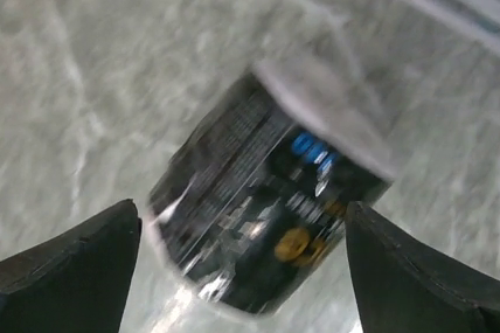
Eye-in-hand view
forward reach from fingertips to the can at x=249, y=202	1.4 inches
